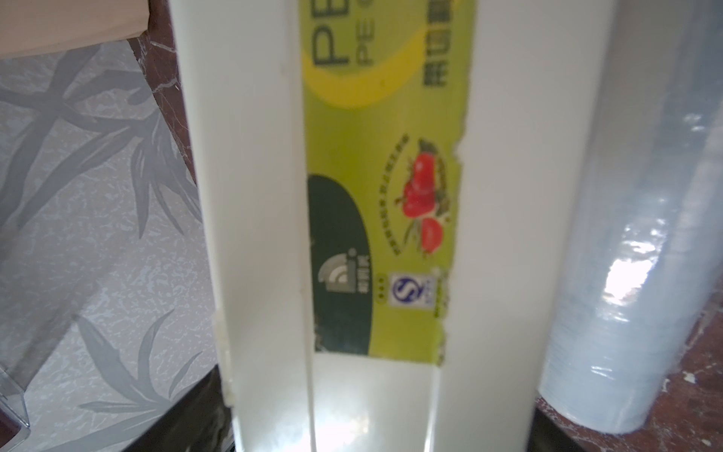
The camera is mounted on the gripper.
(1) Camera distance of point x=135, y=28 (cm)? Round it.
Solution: 33 centimeters
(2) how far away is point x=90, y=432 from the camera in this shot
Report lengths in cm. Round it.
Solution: 46 centimeters
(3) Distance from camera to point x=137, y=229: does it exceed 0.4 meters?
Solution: yes
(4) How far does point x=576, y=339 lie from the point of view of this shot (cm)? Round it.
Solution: 14 centimeters
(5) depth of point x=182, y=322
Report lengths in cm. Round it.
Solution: 56 centimeters
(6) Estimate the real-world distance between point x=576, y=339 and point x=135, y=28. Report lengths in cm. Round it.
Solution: 54 centimeters
